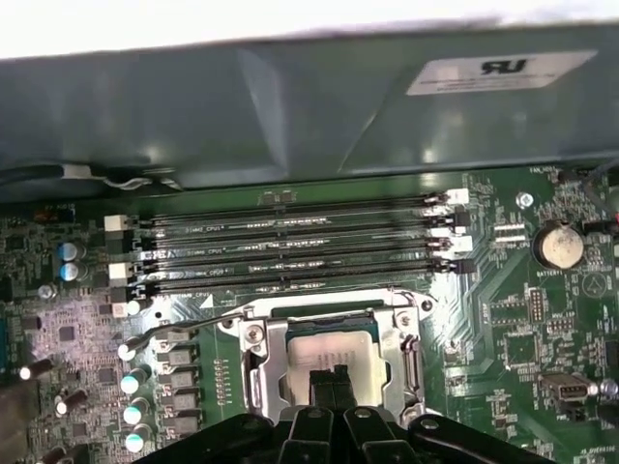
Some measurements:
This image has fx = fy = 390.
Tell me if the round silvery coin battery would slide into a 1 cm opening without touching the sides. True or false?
False.

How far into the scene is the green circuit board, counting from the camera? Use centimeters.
18.5 cm.

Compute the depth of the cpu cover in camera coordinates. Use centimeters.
16.8 cm.

